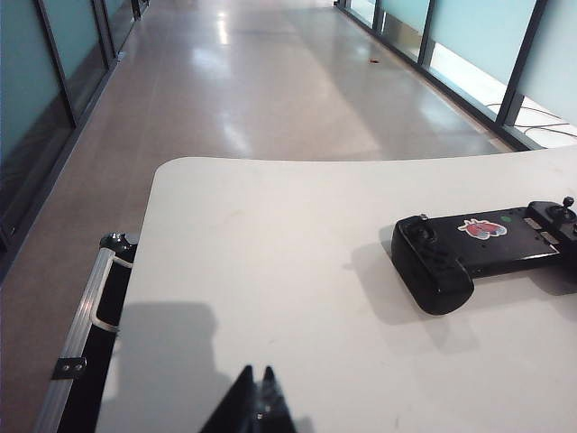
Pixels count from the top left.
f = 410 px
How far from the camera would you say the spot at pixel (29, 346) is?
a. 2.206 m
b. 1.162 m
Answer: b.
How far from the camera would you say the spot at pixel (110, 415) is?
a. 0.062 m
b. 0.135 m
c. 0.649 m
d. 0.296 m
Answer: d.
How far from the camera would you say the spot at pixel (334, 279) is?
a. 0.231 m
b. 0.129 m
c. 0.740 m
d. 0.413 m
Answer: d.
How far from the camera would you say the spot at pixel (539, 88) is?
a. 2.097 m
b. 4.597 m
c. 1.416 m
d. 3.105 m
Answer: a.
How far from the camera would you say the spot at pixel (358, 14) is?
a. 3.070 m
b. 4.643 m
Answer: b.
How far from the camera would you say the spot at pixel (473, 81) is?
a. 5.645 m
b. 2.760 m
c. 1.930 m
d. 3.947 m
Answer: b.
